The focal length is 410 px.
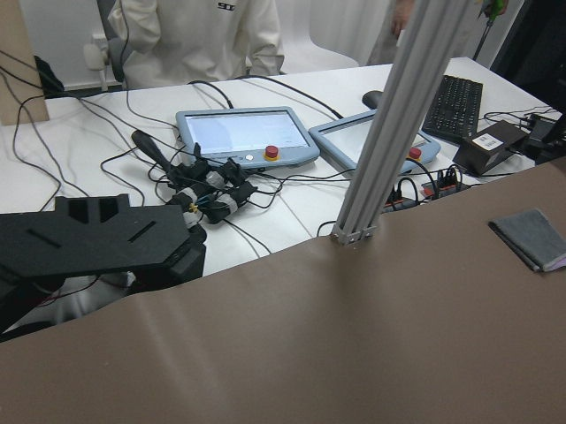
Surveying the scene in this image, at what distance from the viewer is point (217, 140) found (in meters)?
0.920

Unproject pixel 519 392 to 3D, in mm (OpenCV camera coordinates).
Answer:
(300, 227, 520)

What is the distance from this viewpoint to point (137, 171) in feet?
2.778

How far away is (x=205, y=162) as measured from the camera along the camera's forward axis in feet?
2.640

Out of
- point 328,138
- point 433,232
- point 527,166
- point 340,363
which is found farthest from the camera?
point 527,166

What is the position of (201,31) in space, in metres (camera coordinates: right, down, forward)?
(-0.260, -0.580, 1.301)

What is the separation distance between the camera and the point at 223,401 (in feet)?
1.476

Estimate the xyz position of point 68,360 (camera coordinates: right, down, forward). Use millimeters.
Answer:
(-237, 161, 452)

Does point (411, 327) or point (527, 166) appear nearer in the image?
point (411, 327)

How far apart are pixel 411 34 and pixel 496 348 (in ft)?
1.397

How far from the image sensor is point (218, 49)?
1.365 metres

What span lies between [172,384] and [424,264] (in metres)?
0.413

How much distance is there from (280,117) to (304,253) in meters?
0.514

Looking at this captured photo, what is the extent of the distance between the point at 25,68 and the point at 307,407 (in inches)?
32.01

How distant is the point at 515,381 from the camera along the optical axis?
0.530 m

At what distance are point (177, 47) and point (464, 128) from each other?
913 millimetres

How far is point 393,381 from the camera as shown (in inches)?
19.74

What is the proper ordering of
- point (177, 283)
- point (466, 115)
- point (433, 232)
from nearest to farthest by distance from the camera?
point (177, 283), point (433, 232), point (466, 115)

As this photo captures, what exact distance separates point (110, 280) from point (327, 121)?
0.697 meters

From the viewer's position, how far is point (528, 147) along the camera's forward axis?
1131 mm

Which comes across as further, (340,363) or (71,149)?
(71,149)

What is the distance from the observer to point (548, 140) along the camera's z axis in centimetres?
95.6

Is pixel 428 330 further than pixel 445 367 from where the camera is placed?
Yes
